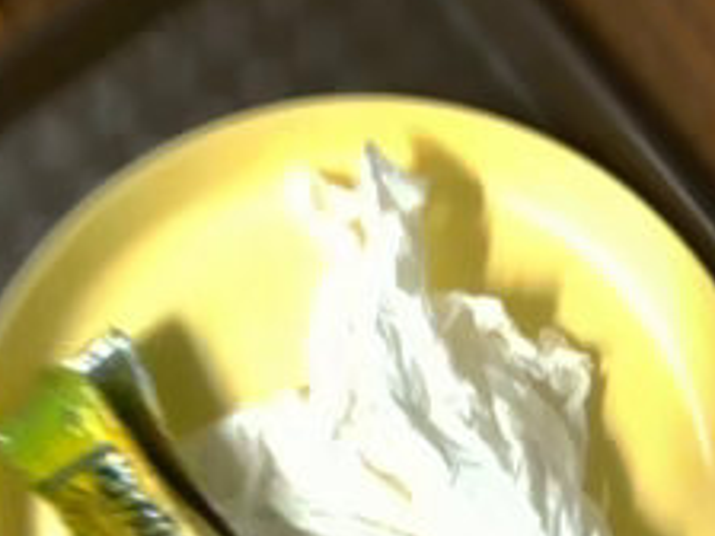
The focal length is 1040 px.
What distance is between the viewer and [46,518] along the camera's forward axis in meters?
0.25

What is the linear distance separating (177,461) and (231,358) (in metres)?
0.03

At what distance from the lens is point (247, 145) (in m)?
0.25

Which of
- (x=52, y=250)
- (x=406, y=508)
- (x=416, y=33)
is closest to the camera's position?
(x=406, y=508)

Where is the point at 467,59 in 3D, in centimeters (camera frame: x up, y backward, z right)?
(5.3, -26.3, 2.8)

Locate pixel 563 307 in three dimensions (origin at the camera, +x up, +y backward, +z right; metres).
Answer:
(-0.009, -0.239, 0.048)

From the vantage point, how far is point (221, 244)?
0.26 metres

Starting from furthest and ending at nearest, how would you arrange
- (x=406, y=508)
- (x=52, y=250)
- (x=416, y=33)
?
1. (x=416, y=33)
2. (x=52, y=250)
3. (x=406, y=508)

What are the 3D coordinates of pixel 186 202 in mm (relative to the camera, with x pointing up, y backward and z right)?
(16, -252, -41)

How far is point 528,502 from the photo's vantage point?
0.707 ft

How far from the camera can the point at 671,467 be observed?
224 mm

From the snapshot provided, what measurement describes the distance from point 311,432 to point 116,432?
0.04 m

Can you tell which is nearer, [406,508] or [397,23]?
[406,508]

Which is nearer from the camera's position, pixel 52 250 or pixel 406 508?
pixel 406 508

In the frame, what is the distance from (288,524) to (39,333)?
0.246ft

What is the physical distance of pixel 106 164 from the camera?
0.897 feet

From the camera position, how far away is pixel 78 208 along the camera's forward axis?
27.1 centimetres

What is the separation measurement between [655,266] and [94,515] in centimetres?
13.9

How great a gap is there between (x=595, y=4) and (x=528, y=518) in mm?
133

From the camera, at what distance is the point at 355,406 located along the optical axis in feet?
0.75

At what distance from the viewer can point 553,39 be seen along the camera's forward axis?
0.836 ft

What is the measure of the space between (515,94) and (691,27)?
0.158 feet

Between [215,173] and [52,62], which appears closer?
[215,173]
